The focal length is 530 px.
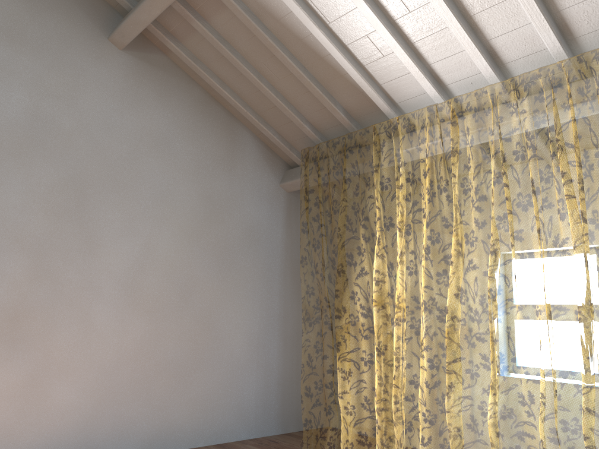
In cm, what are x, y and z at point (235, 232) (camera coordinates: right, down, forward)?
(-59, 7, 482)

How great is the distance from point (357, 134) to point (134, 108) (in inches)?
393

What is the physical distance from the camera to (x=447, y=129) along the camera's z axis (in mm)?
12327

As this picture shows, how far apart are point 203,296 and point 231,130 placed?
1559mm

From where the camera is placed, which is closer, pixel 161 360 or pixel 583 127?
pixel 161 360

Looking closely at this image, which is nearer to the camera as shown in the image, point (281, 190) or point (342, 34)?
point (342, 34)

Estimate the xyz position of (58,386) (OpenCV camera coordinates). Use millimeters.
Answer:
(-1699, 1140, 3711)

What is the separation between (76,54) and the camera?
13.3 ft

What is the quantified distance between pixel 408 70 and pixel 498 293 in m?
9.14

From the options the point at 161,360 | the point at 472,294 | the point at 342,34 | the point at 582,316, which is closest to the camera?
the point at 342,34

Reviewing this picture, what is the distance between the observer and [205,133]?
4.74 meters

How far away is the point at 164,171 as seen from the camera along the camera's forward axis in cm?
443

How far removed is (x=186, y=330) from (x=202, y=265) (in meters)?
0.57

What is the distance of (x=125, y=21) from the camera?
3971 millimetres

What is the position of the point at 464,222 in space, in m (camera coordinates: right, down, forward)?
(3.91, -0.05, 12.46)

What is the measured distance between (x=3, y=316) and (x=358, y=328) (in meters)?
11.5

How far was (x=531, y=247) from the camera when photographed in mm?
11260

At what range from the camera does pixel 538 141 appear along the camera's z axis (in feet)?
36.8

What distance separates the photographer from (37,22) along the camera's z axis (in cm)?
390

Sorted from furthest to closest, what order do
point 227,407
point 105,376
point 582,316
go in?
point 582,316
point 227,407
point 105,376

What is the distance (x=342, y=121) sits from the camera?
4.33 m

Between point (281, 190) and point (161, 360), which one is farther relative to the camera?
point (281, 190)

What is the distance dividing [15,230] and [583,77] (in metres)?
10.1
